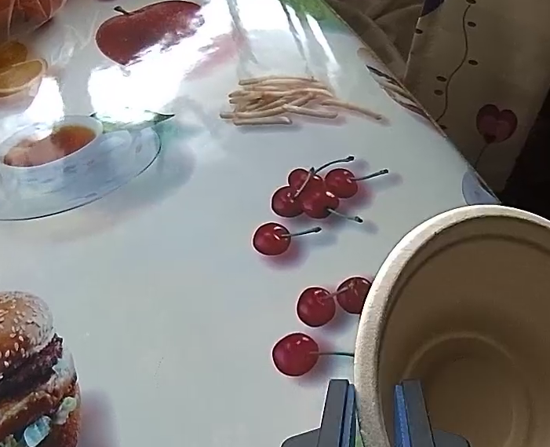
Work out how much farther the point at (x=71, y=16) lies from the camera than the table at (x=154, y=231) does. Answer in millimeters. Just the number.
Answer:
91
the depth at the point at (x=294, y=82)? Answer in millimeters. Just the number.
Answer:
295
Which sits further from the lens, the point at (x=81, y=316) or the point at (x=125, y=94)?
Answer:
point at (x=125, y=94)
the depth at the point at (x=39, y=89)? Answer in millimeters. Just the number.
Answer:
262
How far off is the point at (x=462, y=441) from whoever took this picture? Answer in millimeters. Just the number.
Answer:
86
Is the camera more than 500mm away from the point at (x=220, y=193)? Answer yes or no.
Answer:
No.
